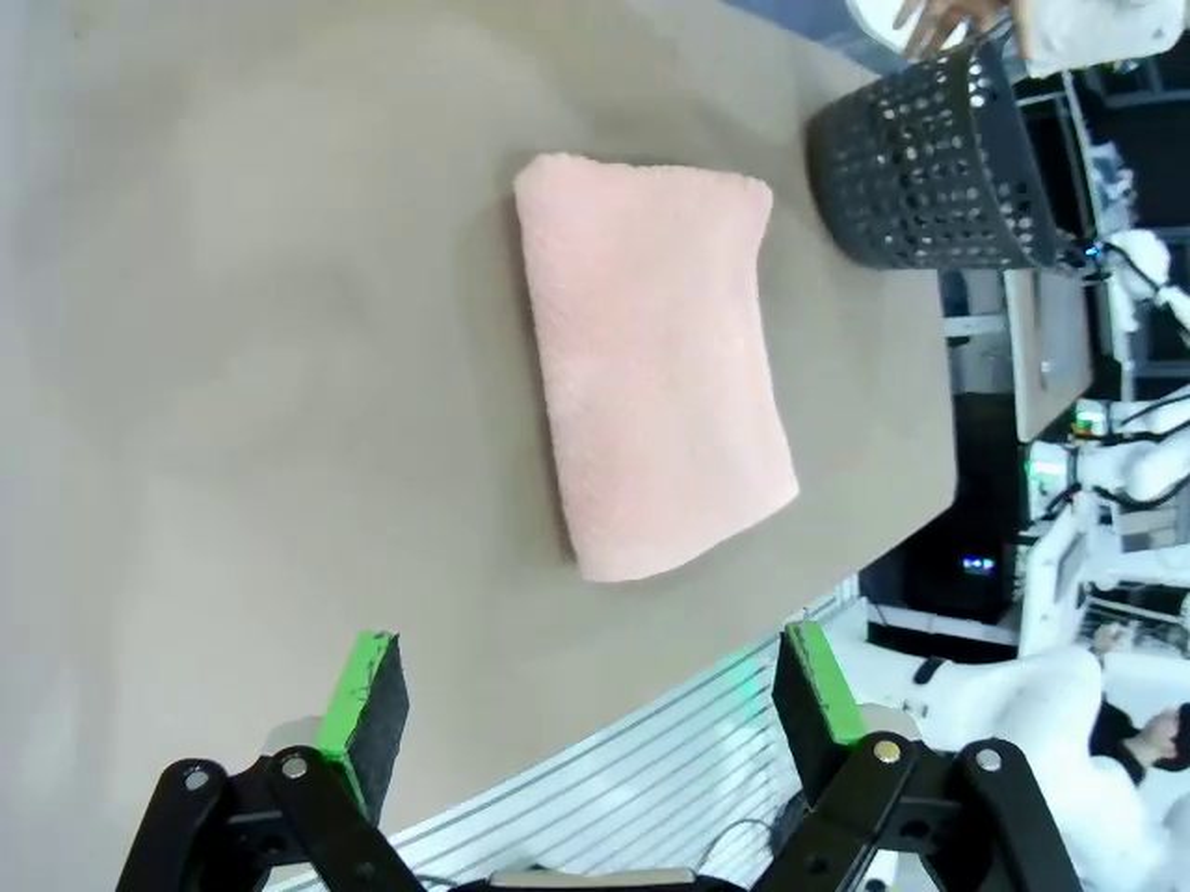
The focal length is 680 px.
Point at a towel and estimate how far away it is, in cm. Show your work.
Pixel: (672, 446)
Opposite edges: (639, 167), (696, 554)
Size in the image = sqrt((696 - 639)^2 + (554 - 167)^2) = 391 px
Physical size ≈ 24.5 cm
Distance = focal length * physical size / size in the image = 680 * 24.5 / 391 = 42.6 cm
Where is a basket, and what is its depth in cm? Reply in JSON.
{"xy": [923, 166], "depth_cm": 50.7}
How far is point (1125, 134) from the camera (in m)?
2.928
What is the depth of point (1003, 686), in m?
0.673
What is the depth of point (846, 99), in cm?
57.3
